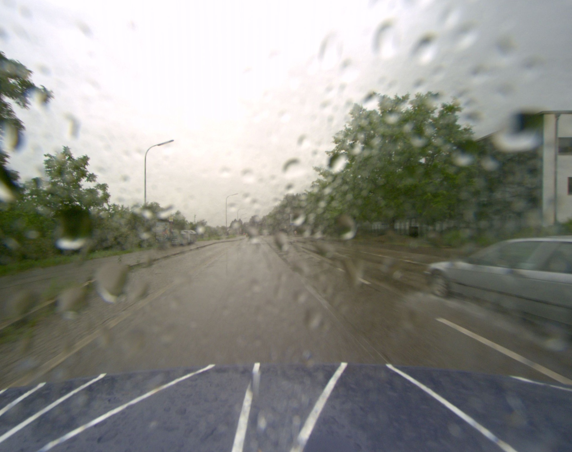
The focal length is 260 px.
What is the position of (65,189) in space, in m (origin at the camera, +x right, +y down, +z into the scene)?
(-15.46, -2.52, 16.43)

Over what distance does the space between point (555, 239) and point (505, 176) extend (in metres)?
15.5

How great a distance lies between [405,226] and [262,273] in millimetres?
36452

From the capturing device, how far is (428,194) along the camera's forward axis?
23.5 m

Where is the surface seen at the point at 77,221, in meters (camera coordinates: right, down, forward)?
(-15.15, -0.31, 16.95)

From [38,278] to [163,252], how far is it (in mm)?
10659

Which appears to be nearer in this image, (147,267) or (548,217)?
(147,267)

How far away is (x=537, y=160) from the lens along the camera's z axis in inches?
901

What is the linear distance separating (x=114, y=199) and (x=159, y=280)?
13.2m

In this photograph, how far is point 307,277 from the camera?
9.20 meters

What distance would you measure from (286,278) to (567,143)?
31.8m

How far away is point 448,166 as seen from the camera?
23.3 meters

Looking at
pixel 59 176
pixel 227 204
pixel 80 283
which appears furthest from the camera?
pixel 227 204

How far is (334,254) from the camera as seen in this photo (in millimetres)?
17634

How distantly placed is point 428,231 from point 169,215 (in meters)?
33.5

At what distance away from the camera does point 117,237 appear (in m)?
18.9

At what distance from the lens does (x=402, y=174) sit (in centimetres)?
2286

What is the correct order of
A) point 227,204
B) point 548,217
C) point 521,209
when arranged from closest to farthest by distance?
1. point 548,217
2. point 521,209
3. point 227,204

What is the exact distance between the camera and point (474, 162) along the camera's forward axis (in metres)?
24.0

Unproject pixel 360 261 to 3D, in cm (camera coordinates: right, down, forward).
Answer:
(373, 186, 1387)

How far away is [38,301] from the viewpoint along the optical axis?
16.9 feet

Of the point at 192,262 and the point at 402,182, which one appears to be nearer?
the point at 192,262

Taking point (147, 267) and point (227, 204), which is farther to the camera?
point (227, 204)
